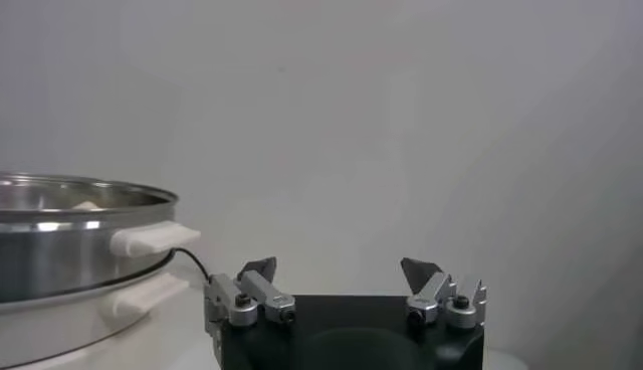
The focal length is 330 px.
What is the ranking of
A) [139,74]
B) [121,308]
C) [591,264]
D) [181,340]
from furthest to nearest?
1. [139,74]
2. [591,264]
3. [181,340]
4. [121,308]

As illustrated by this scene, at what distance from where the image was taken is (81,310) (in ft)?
0.948

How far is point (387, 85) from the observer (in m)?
0.602

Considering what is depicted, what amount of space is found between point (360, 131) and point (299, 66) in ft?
0.564

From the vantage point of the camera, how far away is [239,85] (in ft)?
2.165

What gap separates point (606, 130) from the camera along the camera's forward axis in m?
0.537

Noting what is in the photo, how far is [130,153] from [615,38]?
928mm

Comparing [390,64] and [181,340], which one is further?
[390,64]

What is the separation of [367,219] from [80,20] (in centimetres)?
76.1

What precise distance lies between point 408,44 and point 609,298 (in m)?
0.554

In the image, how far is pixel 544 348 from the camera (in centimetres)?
57.3

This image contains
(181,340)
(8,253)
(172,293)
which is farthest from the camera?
(181,340)

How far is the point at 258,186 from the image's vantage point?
2.168 feet

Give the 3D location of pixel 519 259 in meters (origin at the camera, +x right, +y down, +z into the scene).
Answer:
(0.342, 0.129, 0.574)

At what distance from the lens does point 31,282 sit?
25.8 cm

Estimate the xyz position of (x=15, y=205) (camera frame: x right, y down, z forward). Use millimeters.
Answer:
(-435, 27, 459)

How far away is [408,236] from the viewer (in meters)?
0.607

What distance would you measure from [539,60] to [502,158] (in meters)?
0.172

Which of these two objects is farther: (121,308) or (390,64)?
(390,64)

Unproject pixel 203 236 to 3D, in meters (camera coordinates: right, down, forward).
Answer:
(-0.255, 0.105, 0.687)

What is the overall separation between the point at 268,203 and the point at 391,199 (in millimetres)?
240

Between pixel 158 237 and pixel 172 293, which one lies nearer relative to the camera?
pixel 158 237

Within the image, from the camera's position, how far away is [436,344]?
132mm
